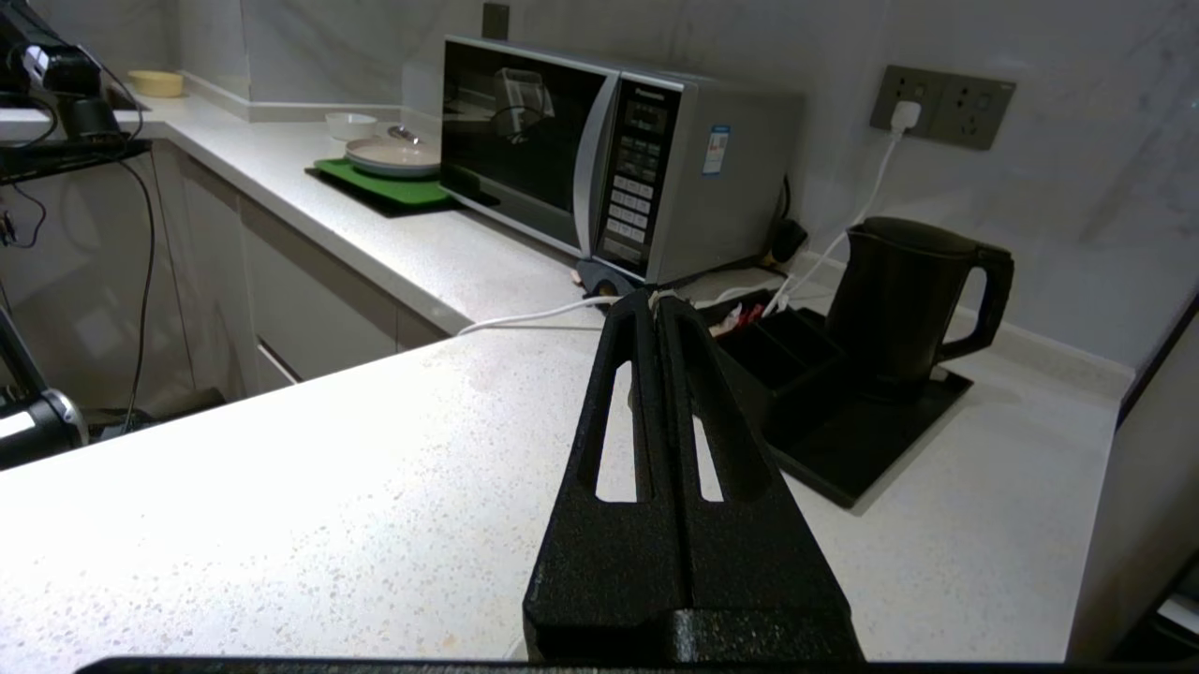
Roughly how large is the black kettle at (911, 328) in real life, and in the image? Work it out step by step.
True span ≈ 19.6 cm
Edge pixels: (895, 398), (936, 228)
Span in pixels = √((936 - 895)² + (398 - 228)²) = 175 px
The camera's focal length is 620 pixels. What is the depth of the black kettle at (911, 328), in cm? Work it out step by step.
Depth = focal length × true span / span in pixels = 620 × 19.6 / 175 = 69.4 cm
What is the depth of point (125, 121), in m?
1.251
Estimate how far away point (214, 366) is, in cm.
166.6
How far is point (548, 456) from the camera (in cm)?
53.4
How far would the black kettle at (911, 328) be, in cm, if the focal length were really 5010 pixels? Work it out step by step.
Depth = focal length × true span / span in pixels = 5010 × 19.6 / 175 = 561.1 cm
